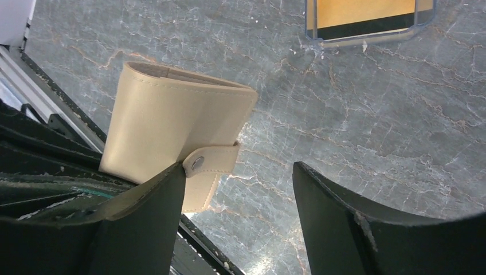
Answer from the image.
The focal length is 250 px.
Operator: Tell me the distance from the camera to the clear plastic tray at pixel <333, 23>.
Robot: around 25.1 centimetres
